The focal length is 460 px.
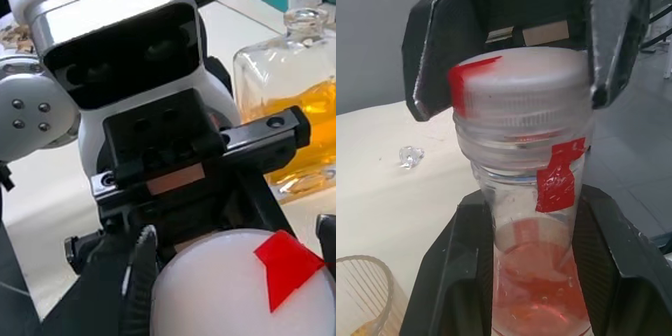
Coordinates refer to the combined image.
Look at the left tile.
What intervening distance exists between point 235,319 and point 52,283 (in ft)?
0.936

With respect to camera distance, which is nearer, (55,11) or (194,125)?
(55,11)

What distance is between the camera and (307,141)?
0.152 m

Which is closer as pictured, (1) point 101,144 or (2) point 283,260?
(2) point 283,260

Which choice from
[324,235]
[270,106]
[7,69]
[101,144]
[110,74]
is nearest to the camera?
[324,235]

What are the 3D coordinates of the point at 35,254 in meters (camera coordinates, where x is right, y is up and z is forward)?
(-0.104, -0.068, 0.365)

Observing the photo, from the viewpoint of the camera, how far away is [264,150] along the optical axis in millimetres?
146

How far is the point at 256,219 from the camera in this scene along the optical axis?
0.454 ft

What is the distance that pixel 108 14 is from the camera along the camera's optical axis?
0.110 meters

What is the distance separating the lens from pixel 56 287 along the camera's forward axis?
0.337m

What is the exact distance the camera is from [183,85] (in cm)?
15.1

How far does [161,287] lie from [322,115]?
0.275 m

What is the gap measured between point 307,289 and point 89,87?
0.085 m

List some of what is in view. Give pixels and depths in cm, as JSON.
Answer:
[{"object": "white-and-red cap", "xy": [246, 316], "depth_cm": 7.9}]

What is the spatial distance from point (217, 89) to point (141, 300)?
10.1 centimetres

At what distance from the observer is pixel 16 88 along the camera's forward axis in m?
0.206

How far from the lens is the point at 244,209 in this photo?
148 mm

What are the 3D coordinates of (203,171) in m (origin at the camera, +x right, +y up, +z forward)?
(0.011, -0.001, 0.145)
